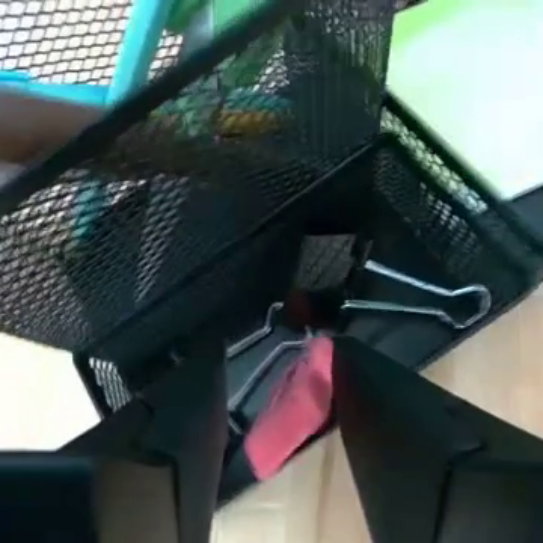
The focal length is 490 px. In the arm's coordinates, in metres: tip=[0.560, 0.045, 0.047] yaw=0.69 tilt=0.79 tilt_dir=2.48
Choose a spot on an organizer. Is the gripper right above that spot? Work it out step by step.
Organizer: at (24, 248)
Where the gripper would land: (301, 394)
Offset right in the image ≈ -0.038 m
Offset up in the image ≈ 0.011 m
Image right, in the arm's axes = (cos(yaw), sin(yaw)) = (cos(0.69), sin(0.69)) = (0.771, 0.637)
Image up, in the arm's axes = (-sin(yaw), cos(yaw)) = (-0.637, 0.771)
Move = offset right × image right + offset up × image up = -0.038 × (0.771, 0.637) + 0.011 × (-0.637, 0.771) = (-0.036, -0.016) m
Target = tip + move = (0.560, 0.045) + (-0.036, -0.016) = (0.524, 0.029) m
Length of the move = √((-0.036)² + (-0.016)²) = 0.039 m
Lined up (within 0.02 m)? 0.039 ≥ 0.02, so no
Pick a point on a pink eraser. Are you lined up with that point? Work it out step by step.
Pink eraser: at (290, 411)
Where the gripper would land: (301, 394)
Offset right in the image ≈ 0.001 m
Offset up in the image ≈ -0.011 m
Image right, in the arm's axes = (cos(yaw), sin(yaw)) = (cos(0.69), sin(0.69)) = (0.771, 0.637)
Image up, in the arm's axes = (-sin(yaw), cos(yaw)) = (-0.637, 0.771)
Move = offset right × image right + offset up × image up = 0.001 × (0.771, 0.637) + (-0.011) × (-0.637, 0.771) = (0.008, -0.008) m
Target = tip + move = (0.560, 0.045) + (0.008, -0.008) = (0.568, 0.037) m
Length of the move = √(0.008² + (-0.008)²) = 0.011 m
Lined up (within 0.02 m)? 0.011 < 0.02, so yes
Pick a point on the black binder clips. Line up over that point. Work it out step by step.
Black binder clips: at (415, 302)
Where the gripper would land: (301, 394)
Offset right in the image ≈ 0.035 m
Offset up in the image ≈ 0.024 m
Image right, in the arm's axes = (cos(yaw), sin(yaw)) = (cos(0.69), sin(0.69)) = (0.771, 0.637)
Image up, in the arm's axes = (-sin(yaw), cos(yaw)) = (-0.637, 0.771)
Move = offset right × image right + offset up × image up = 0.035 × (0.771, 0.637) + 0.024 × (-0.637, 0.771) = (0.012, 0.041) m
Target = tip + move = (0.560, 0.045) + (0.012, 0.041) = (0.572, 0.086) m
Length of the move = √(0.012² + 0.041²) = 0.043 m
Already lined up (within 0.02 m)? 0.043 ≥ 0.02, so no
